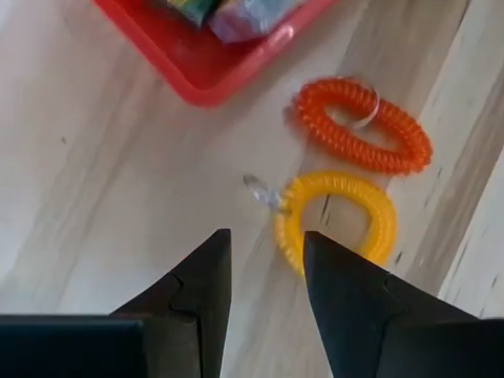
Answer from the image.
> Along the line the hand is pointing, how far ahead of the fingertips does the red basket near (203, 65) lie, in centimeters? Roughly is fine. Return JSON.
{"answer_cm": 5}
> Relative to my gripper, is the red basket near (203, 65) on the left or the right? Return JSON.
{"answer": "left"}
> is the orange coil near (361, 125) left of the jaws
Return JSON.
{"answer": false}
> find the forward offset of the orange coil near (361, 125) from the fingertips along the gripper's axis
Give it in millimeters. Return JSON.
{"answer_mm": 52}
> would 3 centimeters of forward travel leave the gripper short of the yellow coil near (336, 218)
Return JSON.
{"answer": true}
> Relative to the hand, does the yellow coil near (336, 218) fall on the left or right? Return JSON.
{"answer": "right"}
